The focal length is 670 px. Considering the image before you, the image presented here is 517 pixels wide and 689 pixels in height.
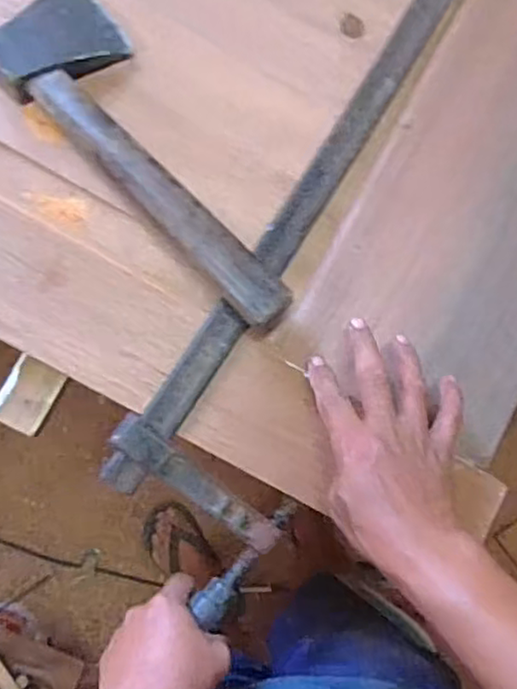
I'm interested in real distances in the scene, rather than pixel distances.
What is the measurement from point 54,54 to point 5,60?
1.46 inches

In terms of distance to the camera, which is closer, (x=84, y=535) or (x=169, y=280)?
(x=169, y=280)

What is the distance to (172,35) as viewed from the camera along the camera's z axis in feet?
1.896

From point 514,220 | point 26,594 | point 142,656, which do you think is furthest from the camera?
point 26,594

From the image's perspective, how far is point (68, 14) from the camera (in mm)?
547

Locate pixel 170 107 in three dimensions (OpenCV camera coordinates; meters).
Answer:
(-0.074, -0.198, 0.570)

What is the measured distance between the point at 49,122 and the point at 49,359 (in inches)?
7.64

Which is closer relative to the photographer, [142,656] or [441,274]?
[142,656]

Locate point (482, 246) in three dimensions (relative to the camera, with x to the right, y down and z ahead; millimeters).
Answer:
(197, -85, 592)

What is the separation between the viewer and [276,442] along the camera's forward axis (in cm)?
54.9

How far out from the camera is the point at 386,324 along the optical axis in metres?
0.566

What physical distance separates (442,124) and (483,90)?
0.053m

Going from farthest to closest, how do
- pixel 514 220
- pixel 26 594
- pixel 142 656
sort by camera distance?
pixel 26 594, pixel 514 220, pixel 142 656

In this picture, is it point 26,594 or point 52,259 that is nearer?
point 52,259

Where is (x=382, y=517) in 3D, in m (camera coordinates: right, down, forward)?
(0.085, 0.119, 0.453)

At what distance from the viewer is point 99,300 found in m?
0.540

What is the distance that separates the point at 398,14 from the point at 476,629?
50.4 centimetres

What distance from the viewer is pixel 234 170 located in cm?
57.0

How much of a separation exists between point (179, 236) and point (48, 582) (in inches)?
39.09

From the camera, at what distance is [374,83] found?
1.929ft

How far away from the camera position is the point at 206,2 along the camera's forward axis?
58.7 centimetres

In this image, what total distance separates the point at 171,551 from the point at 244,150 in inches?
36.98

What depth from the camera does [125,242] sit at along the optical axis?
55.2 centimetres
